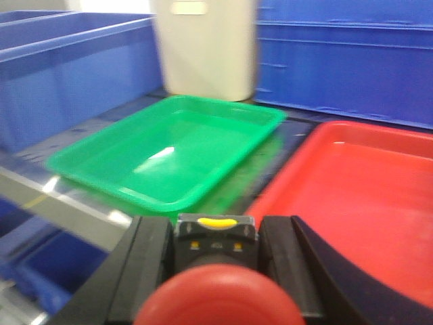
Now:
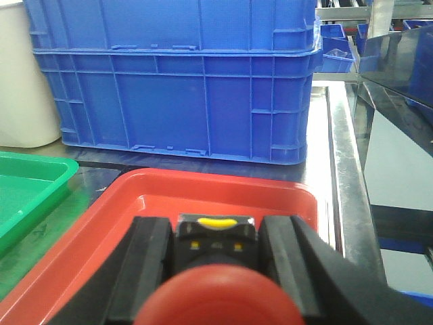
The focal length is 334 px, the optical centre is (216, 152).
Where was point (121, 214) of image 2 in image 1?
[327, 152]
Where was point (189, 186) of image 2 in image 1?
[387, 139]
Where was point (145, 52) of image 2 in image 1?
[359, 25]
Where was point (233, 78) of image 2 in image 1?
out of view
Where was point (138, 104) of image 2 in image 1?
[336, 70]
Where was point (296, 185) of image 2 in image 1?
out of view
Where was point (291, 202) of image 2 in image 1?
out of view
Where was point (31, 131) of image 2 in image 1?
[235, 87]
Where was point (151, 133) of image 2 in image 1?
[341, 97]
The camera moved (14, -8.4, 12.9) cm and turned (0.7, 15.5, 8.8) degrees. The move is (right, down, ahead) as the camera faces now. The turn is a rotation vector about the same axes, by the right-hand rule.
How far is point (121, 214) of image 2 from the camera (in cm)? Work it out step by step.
Match in image 1: (327, 152)
Lens distortion: small
Without the rotation = (327, 152) rotated by (-0.7, -15.5, -8.8) degrees = (232, 147)
Shift in x = 232 - 121 = 111 px
Pixels from centre = 232 - 216 = 16 px
Depth = (focal length * move right - pixels from centre * move ahead) / shift = (334 * 14 - 16 * 12.9) / 111 = (4676 - 206.4) / 111 = 4469.6 / 111 = 40.3 cm
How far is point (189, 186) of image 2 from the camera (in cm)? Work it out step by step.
Match in image 1: (387, 139)
Lens distortion: small
Without the rotation = (387, 139) rotated by (-0.7, -15.5, -8.8) degrees = (282, 127)
Shift in x = 282 - 189 = 93 px
Pixels from centre = 282 - 216 = 66 px
Depth = (focal length * move right - pixels from centre * move ahead) / shift = (334 * 14 - 66 * 12.9) / 93 = (4676 - 851.4) / 93 = 3824.6 / 93 = 41.1 cm
